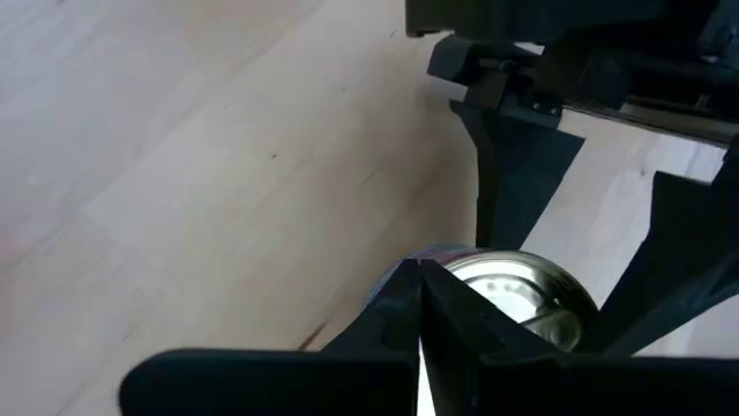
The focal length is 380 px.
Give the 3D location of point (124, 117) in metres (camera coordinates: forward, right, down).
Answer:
(0.141, -0.095, -0.036)

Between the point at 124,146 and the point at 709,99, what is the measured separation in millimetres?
186

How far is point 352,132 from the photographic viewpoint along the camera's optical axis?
0.565 feet

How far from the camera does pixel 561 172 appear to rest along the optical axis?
0.158 meters

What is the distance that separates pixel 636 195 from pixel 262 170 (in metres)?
0.222

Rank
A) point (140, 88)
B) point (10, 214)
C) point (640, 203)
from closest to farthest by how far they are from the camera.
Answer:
point (10, 214)
point (140, 88)
point (640, 203)

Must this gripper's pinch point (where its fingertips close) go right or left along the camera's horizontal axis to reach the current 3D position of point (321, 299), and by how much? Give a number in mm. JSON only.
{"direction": "left", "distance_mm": 31}

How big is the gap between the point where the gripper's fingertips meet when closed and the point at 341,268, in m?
0.054

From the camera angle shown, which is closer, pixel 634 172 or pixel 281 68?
pixel 281 68

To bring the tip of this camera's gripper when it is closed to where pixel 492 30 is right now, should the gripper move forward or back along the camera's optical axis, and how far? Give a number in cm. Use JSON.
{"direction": "back", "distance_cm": 3.5}

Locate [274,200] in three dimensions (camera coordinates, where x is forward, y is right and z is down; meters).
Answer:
(0.154, -0.041, -0.005)

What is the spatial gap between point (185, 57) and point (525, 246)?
181 mm

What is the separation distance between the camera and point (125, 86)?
143 mm

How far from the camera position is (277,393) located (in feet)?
0.115

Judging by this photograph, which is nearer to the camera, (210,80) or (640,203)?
(210,80)

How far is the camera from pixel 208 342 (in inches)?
5.37

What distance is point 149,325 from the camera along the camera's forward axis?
13.1cm

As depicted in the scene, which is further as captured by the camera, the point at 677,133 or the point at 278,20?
the point at 278,20

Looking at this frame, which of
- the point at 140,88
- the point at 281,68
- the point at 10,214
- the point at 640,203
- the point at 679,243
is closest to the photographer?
the point at 679,243

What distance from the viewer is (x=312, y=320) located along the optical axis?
0.150 meters

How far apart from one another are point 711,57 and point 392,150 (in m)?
0.114

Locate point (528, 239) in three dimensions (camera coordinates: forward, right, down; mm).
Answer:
(194, 81, 15)

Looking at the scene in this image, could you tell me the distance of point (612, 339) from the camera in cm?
11.4

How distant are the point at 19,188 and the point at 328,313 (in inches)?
4.59

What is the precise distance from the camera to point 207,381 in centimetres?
3.4

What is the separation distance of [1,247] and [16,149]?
34 mm

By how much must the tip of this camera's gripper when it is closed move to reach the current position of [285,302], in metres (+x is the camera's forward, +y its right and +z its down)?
(0.039, -0.045, 0.017)
